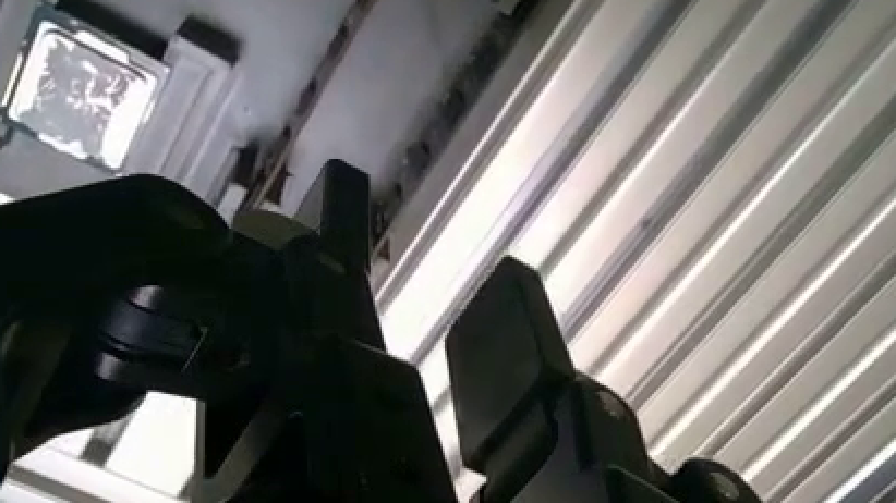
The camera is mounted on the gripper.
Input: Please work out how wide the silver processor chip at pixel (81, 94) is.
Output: My estimate is 3.5cm.
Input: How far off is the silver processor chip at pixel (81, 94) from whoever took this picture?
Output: The camera is 23.1cm from the silver processor chip at pixel (81, 94).
